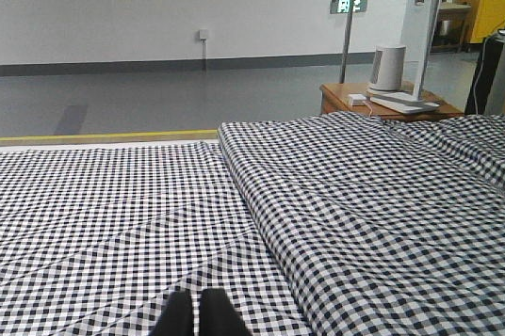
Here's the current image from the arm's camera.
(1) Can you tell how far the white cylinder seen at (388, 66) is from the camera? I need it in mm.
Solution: 1904 millimeters.
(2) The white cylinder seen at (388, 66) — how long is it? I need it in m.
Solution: 0.172 meters.
